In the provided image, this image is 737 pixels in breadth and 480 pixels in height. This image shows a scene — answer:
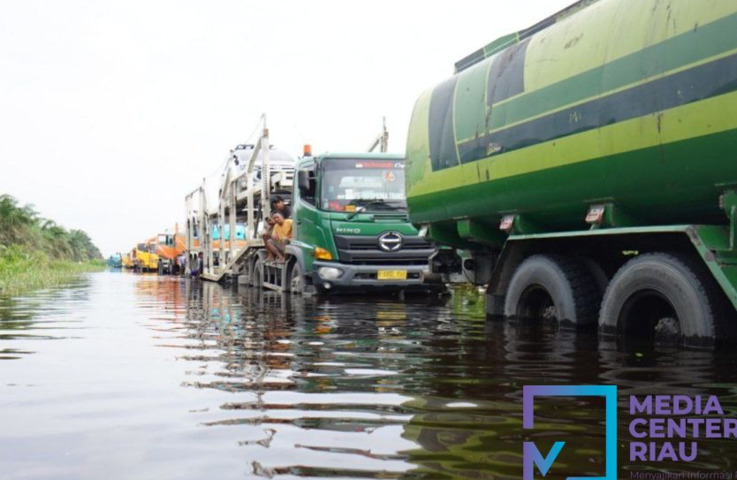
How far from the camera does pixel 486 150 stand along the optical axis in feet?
27.1

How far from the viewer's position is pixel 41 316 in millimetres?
9840

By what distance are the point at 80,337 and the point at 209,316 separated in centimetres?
285

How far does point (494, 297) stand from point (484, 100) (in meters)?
2.29

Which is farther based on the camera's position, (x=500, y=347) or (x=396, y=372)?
(x=500, y=347)

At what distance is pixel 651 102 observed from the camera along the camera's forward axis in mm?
6001

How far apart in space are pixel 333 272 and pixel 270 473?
10.9 metres

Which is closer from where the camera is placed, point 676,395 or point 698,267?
point 676,395

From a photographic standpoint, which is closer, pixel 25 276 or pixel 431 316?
pixel 431 316

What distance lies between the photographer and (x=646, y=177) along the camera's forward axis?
6.24 meters

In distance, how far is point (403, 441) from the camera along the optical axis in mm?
3047

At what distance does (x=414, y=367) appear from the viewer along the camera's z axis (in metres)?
5.11

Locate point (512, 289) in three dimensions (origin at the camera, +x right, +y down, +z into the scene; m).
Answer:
(1.58, 0.54, 8.53)

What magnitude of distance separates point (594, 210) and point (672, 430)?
3.97 meters

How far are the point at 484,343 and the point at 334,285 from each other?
283 inches

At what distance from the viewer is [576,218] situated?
25.0ft

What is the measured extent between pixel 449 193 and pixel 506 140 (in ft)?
4.93

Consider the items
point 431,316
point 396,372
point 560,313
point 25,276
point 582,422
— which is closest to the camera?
point 582,422

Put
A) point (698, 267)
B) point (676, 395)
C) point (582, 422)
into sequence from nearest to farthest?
1. point (582, 422)
2. point (676, 395)
3. point (698, 267)

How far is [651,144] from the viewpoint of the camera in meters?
6.05

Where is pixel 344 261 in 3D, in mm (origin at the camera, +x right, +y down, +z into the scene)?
(-425, 371, 13650)

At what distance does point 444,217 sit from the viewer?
9.59 m

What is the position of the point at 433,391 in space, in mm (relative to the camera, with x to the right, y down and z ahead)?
(348, 808, 4180)
